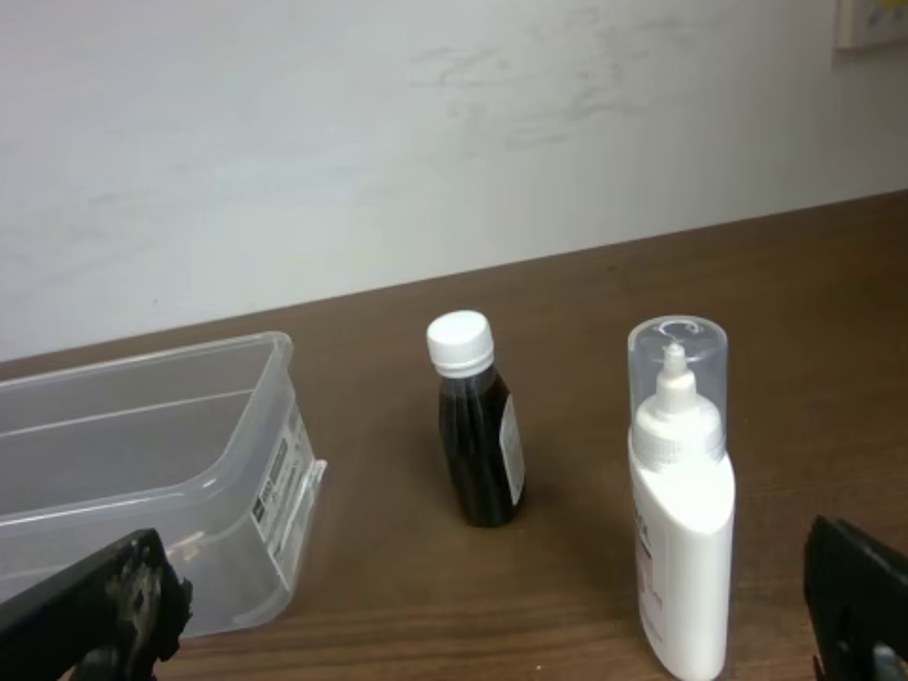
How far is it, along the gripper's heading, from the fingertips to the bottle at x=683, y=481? Along where the gripper points, the separation between its tips and the bottle at x=683, y=481 is 0.083 metres.
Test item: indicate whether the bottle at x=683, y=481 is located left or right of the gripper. To line up with the bottle at x=683, y=481, the gripper must shift right.
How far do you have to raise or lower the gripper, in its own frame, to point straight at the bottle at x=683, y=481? In the gripper's frame, the vertical correction needed to align with the bottle at x=683, y=481 is 0.048 metres down.
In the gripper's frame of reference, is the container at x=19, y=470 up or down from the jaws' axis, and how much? In the tool frame, the vertical correction needed to align with the container at x=19, y=470 is 0.176 metres down.
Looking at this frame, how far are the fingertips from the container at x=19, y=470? Measured at the fingertips, my distance to the container at x=19, y=470 is 0.430 metres.
